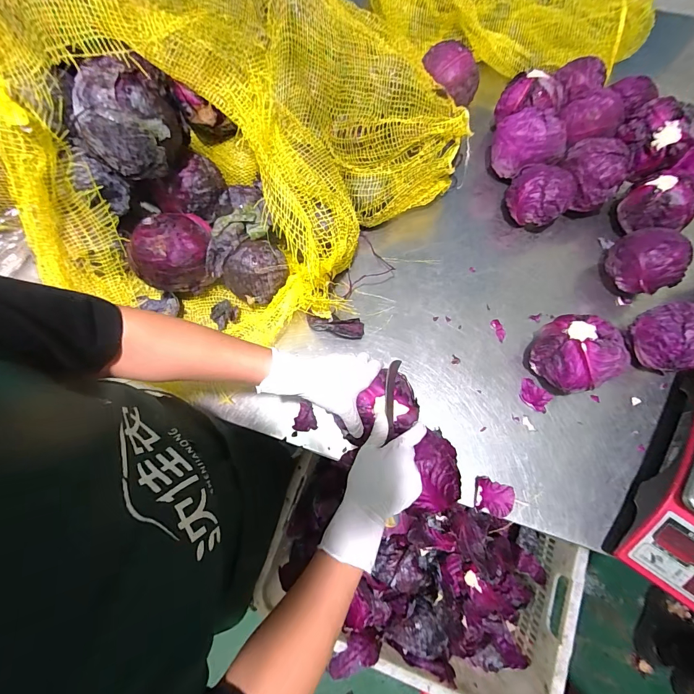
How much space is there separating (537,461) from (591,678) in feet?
3.460

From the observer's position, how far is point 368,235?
0.665 m

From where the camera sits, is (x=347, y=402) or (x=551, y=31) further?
(x=551, y=31)

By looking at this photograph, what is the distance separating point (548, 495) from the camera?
1.624ft

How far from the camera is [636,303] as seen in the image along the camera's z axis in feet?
2.059

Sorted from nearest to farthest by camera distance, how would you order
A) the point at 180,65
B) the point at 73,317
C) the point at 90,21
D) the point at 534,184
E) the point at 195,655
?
the point at 195,655 < the point at 73,317 < the point at 90,21 < the point at 180,65 < the point at 534,184

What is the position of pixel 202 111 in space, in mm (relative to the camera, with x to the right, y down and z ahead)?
(-226, -369, 538)

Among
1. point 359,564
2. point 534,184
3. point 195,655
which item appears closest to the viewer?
point 195,655

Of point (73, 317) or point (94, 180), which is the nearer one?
point (73, 317)

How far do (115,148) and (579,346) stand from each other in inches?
27.06

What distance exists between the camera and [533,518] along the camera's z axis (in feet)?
1.591

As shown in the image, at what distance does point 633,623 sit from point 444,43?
5.233 ft

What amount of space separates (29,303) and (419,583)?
69.3 centimetres

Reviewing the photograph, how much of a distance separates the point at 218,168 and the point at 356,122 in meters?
0.255

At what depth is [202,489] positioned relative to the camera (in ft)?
0.985

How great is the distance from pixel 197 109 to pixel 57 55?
0.543 feet

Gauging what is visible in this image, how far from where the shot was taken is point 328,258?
513 millimetres

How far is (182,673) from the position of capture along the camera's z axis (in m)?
0.220

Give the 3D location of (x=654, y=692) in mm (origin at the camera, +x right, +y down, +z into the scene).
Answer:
(855, 962, 958)

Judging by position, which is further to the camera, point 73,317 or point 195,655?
point 73,317

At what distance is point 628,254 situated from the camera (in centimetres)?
55.5

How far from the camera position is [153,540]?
24.8 cm

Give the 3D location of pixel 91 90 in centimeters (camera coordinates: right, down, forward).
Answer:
(-31.8, -32.0, 42.9)
